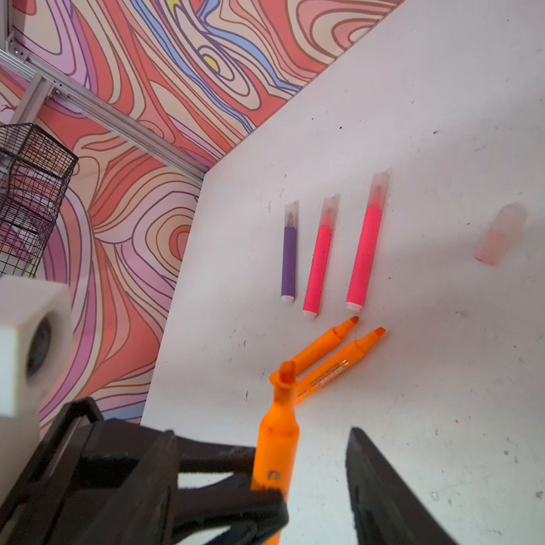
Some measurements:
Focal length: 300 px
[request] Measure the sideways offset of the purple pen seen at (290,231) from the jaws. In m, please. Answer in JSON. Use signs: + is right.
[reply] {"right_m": 0.049}
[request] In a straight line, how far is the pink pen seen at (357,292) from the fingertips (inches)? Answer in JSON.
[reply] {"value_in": 8.4}
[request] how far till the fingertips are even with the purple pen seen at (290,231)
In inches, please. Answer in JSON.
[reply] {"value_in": 12.4}
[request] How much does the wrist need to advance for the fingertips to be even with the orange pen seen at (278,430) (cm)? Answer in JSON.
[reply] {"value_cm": 1.3}
